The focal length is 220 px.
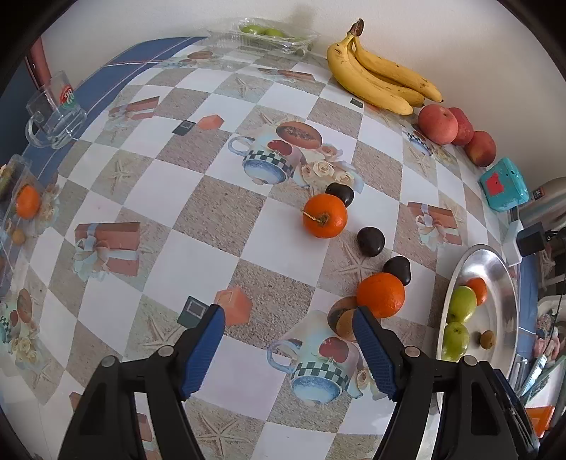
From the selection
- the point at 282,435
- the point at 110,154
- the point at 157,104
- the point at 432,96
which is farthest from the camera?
the point at 432,96

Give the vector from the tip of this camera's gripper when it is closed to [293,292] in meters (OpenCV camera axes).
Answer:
(0.006, 0.000, 0.044)

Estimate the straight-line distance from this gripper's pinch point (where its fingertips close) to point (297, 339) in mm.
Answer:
50

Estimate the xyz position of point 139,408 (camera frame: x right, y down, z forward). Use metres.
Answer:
(-0.128, 0.139, 0.118)

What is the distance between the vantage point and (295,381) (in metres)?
0.15

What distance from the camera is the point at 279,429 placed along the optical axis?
13.7cm

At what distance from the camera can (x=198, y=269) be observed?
0.17 metres

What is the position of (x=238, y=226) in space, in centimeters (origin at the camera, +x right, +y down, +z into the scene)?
(-4.1, -2.0, 18.2)

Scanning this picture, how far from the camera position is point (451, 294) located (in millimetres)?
177

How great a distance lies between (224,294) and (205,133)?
175 millimetres

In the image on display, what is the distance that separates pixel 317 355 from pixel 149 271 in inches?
6.15

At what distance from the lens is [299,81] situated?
258 millimetres

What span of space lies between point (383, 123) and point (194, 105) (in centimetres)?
26.5

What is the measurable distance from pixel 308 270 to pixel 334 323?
5.0 cm

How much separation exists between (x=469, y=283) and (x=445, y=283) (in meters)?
0.04

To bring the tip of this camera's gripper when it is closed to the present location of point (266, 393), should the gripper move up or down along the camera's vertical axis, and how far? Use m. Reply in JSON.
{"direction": "down", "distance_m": 0.080}

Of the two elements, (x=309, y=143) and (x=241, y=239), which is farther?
(x=309, y=143)

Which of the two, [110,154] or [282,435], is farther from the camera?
[110,154]

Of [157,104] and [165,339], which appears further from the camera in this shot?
[157,104]

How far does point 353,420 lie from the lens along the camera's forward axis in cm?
14.7

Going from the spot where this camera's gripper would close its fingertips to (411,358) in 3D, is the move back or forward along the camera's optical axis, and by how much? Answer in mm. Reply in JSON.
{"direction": "back", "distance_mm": 63}

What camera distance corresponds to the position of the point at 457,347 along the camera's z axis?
0.471 ft

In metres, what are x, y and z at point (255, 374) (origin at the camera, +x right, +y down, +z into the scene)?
(-0.025, 0.098, 0.150)

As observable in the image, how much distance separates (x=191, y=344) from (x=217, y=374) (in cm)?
9.1

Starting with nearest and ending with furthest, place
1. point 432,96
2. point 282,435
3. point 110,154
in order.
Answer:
1. point 282,435
2. point 110,154
3. point 432,96

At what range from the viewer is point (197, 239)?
173 mm

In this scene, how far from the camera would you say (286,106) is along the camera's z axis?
23.4cm
